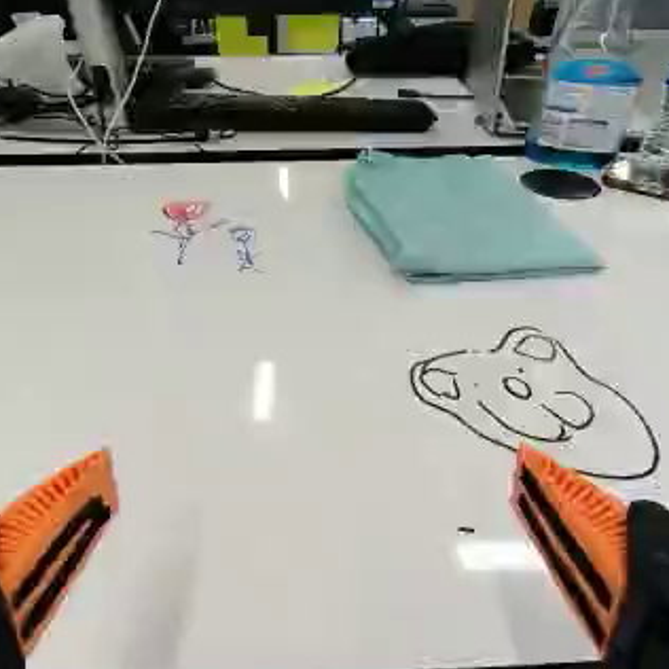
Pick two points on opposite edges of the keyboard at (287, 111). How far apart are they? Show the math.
Physical span ≈ 43.4 cm
Endpoints: (128, 110), (432, 113)
Span in pixels = √((432 - 128)² + (113 - 110)²) = 304 px
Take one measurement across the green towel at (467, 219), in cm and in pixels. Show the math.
Physical span ≈ 20.6 cm
Endpoints: (352, 213), (559, 225)
Span in pixels = √((559 - 352)² + (225 - 213)²) = 207 px
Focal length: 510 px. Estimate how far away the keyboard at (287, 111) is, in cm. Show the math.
Distance from the camera = focal length · physical span / span in pixels = 510 · 43.4 / 304 = 72.8 cm
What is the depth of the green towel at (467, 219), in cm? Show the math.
Distance from the camera = focal length · physical span / span in pixels = 510 · 20.6 / 207 = 50.8 cm
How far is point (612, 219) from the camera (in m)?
0.533
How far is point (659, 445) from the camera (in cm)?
29.9
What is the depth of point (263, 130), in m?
0.741
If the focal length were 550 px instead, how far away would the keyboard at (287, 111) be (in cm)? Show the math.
Distance from the camera = focal length · physical span / span in pixels = 550 · 43.4 / 304 = 78.5 cm
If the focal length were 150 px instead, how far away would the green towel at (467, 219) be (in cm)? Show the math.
Distance from the camera = focal length · physical span / span in pixels = 150 · 20.6 / 207 = 14.9 cm
